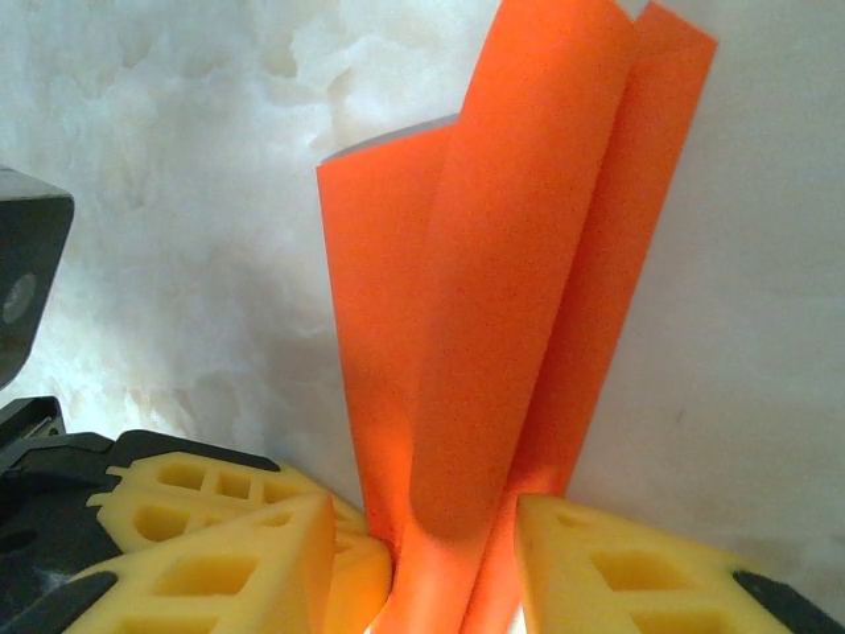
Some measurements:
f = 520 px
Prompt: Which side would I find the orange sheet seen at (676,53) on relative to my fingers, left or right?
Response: right

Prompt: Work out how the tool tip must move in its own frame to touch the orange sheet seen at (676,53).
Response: right by 3.5 cm, up by 7.5 cm, forward by 1.3 cm

